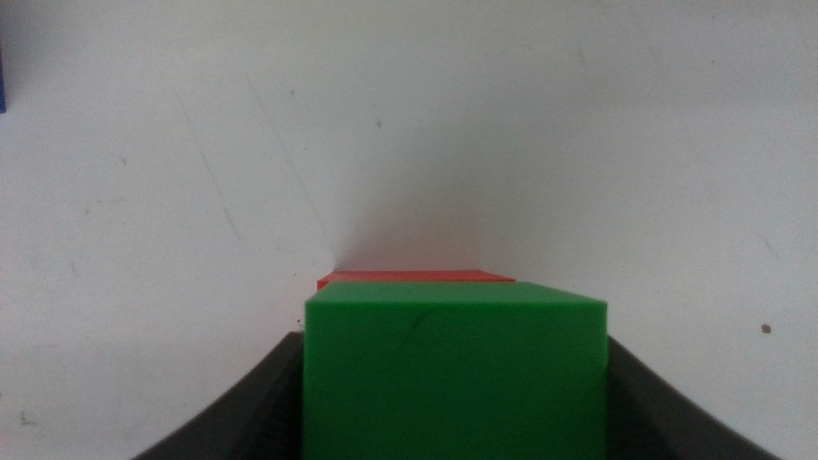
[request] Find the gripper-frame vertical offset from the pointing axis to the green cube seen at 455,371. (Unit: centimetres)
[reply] 1.5 centimetres up
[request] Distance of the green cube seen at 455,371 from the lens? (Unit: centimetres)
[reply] around 9.7 centimetres
